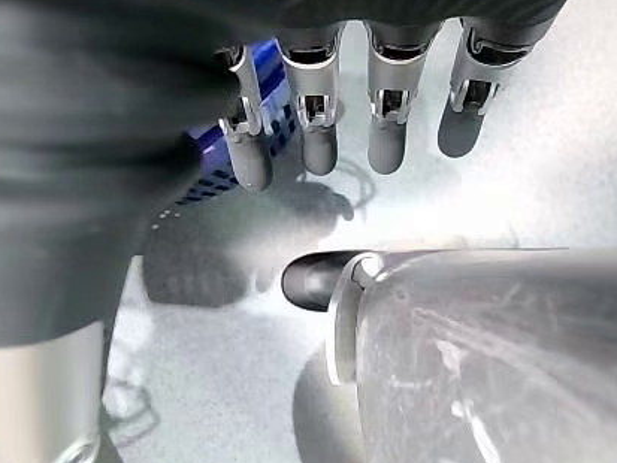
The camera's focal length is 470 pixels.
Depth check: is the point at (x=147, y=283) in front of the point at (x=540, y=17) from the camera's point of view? No
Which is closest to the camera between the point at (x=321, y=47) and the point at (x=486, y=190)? point at (x=321, y=47)
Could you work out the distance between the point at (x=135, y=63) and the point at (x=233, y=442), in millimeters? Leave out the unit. 584
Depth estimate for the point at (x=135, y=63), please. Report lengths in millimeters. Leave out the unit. 43
